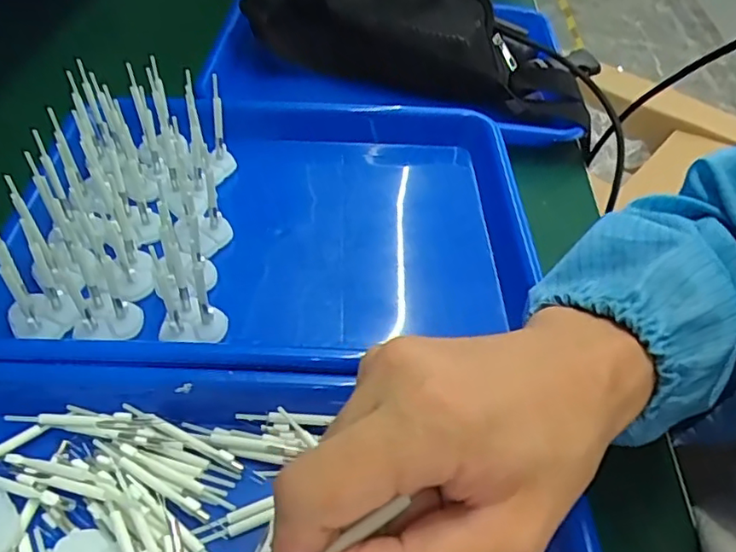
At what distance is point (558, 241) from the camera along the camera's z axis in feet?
1.738

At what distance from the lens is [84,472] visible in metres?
0.270

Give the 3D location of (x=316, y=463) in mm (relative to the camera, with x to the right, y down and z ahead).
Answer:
(-15, 53, 165)

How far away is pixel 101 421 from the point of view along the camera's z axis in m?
0.292

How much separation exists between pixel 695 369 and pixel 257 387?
0.200 meters

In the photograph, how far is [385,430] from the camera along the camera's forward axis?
16.3 cm

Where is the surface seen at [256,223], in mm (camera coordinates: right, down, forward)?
(-79, -37, 414)

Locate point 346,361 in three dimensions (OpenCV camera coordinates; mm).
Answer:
(-12, 46, 314)

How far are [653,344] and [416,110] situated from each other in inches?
12.25

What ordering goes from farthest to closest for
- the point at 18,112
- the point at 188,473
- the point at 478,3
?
the point at 18,112 > the point at 478,3 > the point at 188,473

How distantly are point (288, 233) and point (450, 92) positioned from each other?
224mm

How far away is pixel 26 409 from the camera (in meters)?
0.308

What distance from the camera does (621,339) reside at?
0.743ft

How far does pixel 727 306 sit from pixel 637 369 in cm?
4.6

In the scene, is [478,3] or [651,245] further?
[478,3]

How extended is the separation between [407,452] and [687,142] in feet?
4.953

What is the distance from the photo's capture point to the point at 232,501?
282 millimetres

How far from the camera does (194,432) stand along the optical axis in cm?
30.6

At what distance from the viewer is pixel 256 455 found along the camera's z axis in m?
0.296

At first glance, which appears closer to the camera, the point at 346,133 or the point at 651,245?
the point at 651,245

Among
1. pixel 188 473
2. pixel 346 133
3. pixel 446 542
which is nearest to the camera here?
pixel 446 542

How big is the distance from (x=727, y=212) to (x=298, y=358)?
0.789 ft
